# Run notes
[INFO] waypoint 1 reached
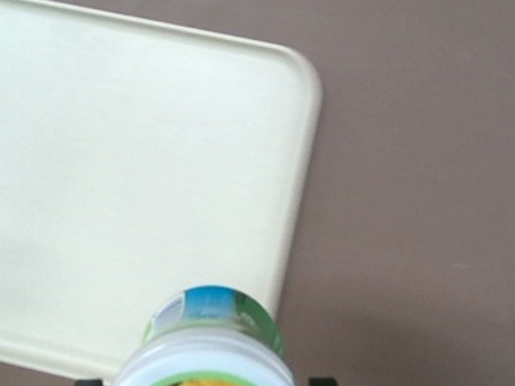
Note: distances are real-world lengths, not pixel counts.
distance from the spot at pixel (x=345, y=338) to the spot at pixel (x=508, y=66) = 224 millimetres.
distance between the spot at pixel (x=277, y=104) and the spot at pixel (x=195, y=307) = 253 millimetres.
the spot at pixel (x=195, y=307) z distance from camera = 194 millimetres.
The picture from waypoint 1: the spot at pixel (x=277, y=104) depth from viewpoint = 424 millimetres.
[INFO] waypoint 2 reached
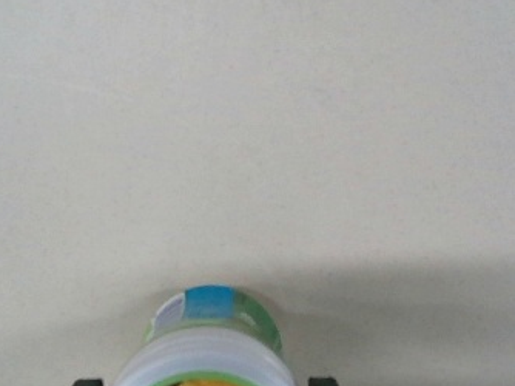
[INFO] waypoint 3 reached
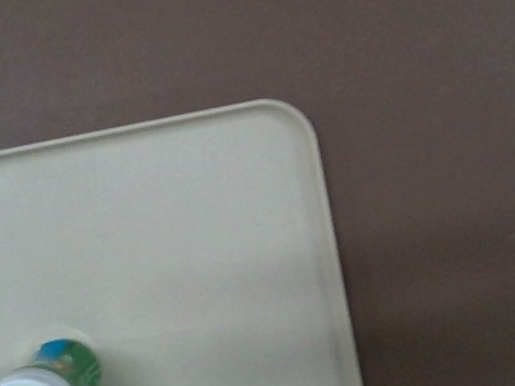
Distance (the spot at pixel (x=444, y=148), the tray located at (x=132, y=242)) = 223 millimetres.
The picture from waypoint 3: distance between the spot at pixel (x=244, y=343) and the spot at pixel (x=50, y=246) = 147 millimetres.
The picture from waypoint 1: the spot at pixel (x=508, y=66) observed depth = 415 millimetres.
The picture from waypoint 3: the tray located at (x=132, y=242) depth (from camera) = 398 millimetres.
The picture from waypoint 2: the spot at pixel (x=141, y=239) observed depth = 230 millimetres.
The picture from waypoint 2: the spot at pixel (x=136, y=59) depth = 228 millimetres.
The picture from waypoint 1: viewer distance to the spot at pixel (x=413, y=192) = 427 millimetres.
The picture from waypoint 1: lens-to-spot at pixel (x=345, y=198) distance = 430 millimetres.
